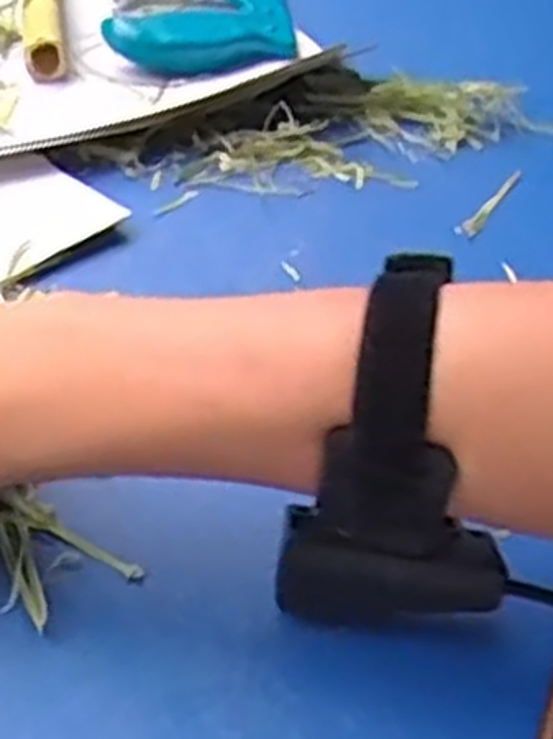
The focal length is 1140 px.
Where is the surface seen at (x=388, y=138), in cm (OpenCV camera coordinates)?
(5.8, -12.1, 60.6)

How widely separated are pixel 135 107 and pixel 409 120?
0.480 feet

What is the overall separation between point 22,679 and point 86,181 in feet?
0.885

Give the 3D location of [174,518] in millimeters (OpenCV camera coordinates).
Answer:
(-36, 52, 395)

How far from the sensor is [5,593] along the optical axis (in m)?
0.363

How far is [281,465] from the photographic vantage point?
1.067ft

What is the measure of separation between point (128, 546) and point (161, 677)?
51mm

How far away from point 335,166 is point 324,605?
0.278m

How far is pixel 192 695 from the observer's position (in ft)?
1.154

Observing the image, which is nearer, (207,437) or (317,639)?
(207,437)

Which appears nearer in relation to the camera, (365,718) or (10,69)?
(365,718)

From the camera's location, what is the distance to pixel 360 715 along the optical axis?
35.2cm

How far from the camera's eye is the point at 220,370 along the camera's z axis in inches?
12.66

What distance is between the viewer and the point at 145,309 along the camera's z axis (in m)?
0.347

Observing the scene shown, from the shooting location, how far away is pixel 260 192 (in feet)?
1.819

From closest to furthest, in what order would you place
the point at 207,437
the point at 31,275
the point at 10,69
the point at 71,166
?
the point at 207,437 → the point at 31,275 → the point at 71,166 → the point at 10,69

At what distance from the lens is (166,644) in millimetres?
363

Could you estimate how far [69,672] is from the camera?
0.349 metres

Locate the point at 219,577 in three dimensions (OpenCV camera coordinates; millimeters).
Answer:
(-20, 70, 382)

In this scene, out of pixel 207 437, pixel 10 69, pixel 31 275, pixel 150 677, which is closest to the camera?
pixel 207 437

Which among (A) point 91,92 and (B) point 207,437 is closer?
(B) point 207,437

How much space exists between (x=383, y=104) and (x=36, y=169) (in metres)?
0.192

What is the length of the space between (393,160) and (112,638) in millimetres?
321
